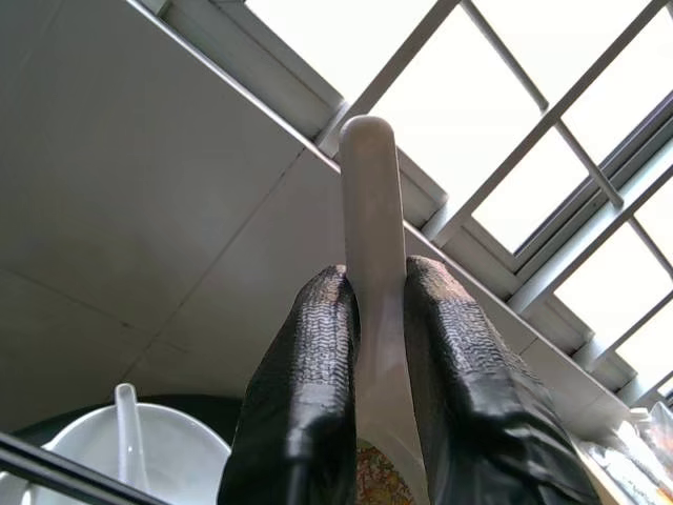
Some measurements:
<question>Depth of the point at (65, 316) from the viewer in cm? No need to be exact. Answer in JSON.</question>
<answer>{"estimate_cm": 38}</answer>
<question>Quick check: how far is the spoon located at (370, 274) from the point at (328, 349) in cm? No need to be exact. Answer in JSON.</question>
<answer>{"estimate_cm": 4}</answer>
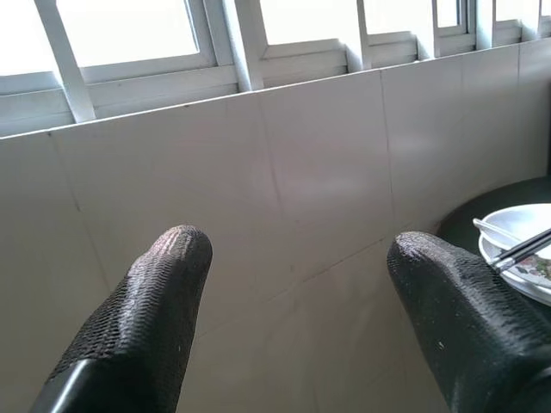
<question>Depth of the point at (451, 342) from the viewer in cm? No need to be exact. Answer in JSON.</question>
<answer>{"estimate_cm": 7}</answer>
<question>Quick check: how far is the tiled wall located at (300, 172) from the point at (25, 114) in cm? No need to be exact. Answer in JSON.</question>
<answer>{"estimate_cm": 29}</answer>
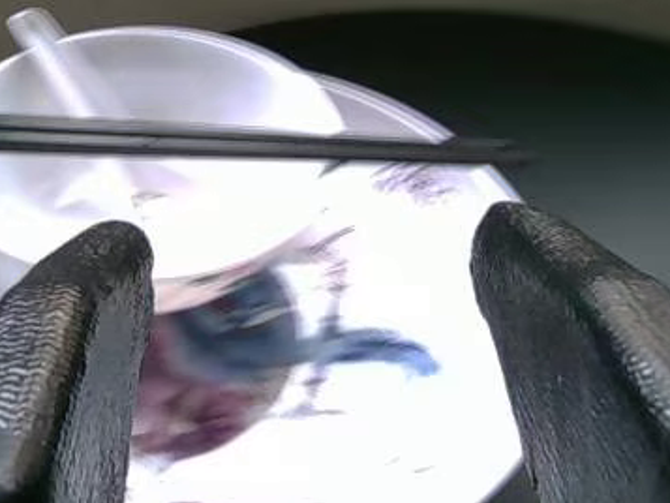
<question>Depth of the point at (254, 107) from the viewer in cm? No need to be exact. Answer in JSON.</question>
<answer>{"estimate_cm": 28}</answer>
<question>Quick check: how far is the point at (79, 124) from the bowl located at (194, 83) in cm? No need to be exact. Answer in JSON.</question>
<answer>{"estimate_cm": 6}</answer>
